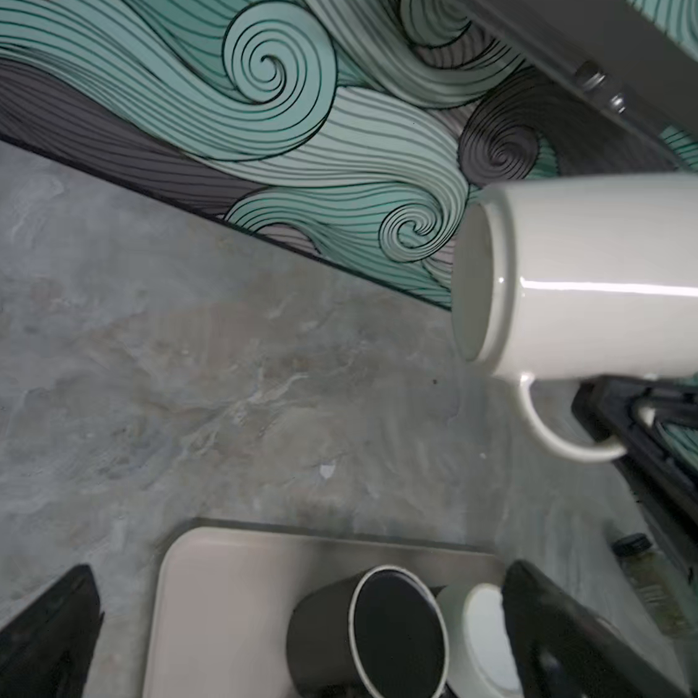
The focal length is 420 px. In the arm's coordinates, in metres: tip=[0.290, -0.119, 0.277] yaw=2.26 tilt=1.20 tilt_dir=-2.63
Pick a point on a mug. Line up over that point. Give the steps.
Mug: pixel (606, 276)
Spot straight below the gripper: (126, 673)
Gap right in the image ≈ 0.098 m
Gap up in the image ≈ 0.091 m
Image right, in the arm's axes = (cos(yaw), sin(yaw)) = (cos(2.26), sin(2.26)) = (-0.636, 0.772)
Image up, in the arm's axes = (-sin(yaw), cos(yaw)) = (-0.772, -0.636)
Move = gap right × image right + gap up × image up = 0.098 × (-0.636, 0.772) + 0.091 × (-0.772, -0.636) = (-0.133, 0.018) m
Goal = tip + move = (0.290, -0.119) + (-0.133, 0.018) = (0.157, -0.101) m
Length of the move = √((-0.133)² + 0.018²) = 0.134 m
Lined up to begin with (within 0.02 m)? 0.134 ≥ 0.02, so no
